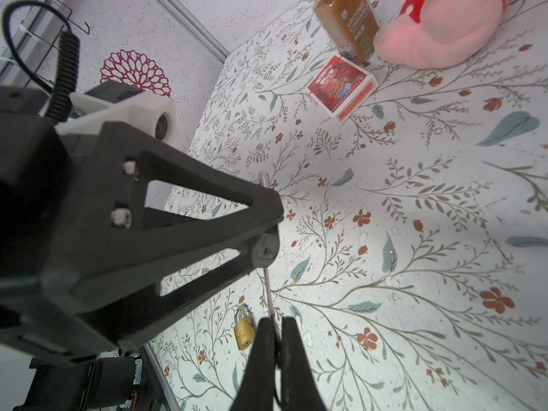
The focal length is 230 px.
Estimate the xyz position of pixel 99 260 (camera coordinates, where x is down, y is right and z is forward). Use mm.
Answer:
(14, -48, 64)

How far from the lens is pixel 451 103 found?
197mm

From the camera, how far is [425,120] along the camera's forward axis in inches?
8.19

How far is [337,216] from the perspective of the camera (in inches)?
9.43

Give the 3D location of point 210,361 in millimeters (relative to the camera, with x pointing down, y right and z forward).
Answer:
(188, -82, 301)

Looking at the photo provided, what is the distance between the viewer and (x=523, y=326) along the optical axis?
5.09 inches

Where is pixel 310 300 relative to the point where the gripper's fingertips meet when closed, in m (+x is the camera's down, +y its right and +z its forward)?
(0.040, 0.036, 0.134)

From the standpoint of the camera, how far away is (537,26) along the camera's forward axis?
17.1 cm

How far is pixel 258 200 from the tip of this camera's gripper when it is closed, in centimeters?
5.3

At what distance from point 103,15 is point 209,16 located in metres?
0.263

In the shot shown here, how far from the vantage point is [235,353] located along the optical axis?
276mm

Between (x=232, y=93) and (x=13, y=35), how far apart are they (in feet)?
1.447

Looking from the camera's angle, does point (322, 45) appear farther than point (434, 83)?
Yes

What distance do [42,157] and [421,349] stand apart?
0.719 ft

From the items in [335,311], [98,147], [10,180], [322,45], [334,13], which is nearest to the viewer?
[10,180]

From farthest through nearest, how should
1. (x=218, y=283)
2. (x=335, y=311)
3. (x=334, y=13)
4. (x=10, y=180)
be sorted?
(x=334, y=13)
(x=335, y=311)
(x=218, y=283)
(x=10, y=180)

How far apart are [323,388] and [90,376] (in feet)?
1.118

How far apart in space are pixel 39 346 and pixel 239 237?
7.7 cm

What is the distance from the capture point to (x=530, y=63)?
0.545 feet

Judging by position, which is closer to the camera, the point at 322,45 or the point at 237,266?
the point at 237,266

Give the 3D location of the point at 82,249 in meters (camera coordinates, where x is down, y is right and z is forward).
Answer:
(0.011, -0.052, 0.063)

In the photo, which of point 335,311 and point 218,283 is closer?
point 218,283

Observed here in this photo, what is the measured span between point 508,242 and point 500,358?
0.065 meters

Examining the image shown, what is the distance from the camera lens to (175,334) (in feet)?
1.239

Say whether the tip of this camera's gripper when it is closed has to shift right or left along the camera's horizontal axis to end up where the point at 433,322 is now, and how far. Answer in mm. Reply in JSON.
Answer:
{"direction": "right", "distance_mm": 109}

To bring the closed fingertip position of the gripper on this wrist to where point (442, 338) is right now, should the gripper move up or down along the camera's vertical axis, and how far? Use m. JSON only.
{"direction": "down", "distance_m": 0.034}

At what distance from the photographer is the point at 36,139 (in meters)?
0.068
